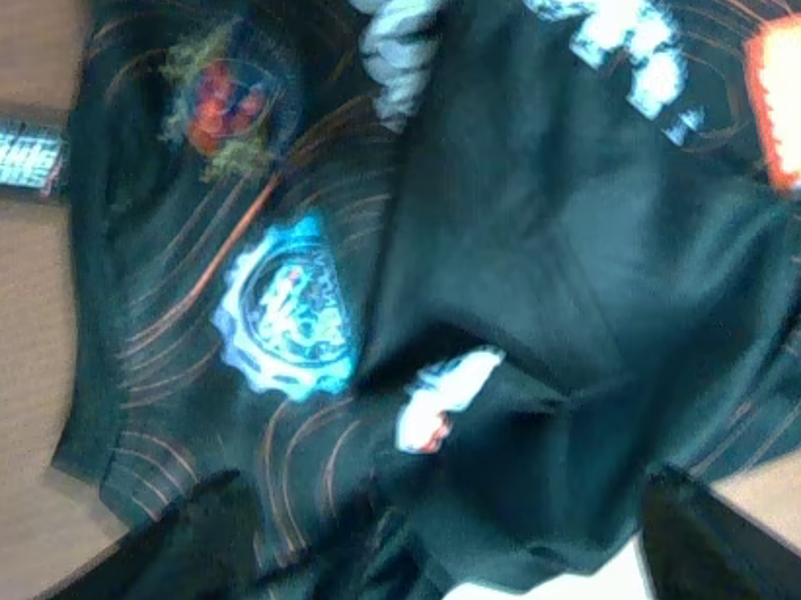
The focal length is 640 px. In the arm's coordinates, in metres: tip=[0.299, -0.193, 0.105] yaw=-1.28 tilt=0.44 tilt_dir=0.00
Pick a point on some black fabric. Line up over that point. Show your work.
Black fabric: pixel (724, 316)
Where the gripper would land: (401, 368)
Offset right in the image ≈ 0.105 m
Offset up in the image ≈ 0.017 m
Image right, in the arm's axes = (cos(yaw), sin(yaw)) = (cos(-1.28), sin(-1.28)) = (0.287, -0.958)
Image up, in the arm's axes = (-sin(yaw), cos(yaw)) = (0.958, 0.287)
Move = offset right · image right + offset up · image up = 0.105 · (0.287, -0.958) + 0.017 · (0.958, 0.287) = (0.046, -0.096) m
New position = tip + move = (0.299, -0.193) + (0.046, -0.096) = (0.345, -0.289) m
Length of the move = √(0.046² + (-0.096)²) = 0.106 m
Lined up before the move (within 0.02 m)? 0.106 ≥ 0.02, so no
